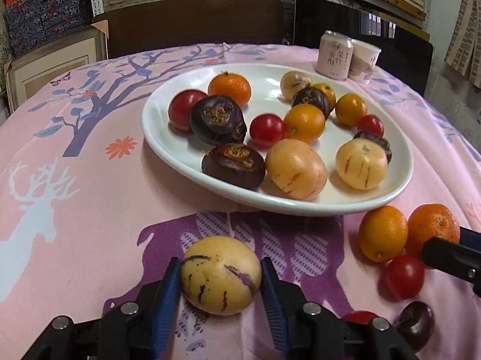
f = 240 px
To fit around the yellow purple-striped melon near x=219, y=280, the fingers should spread 3.8 centimetres.
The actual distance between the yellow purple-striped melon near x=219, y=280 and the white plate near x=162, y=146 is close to 10.1 centimetres.
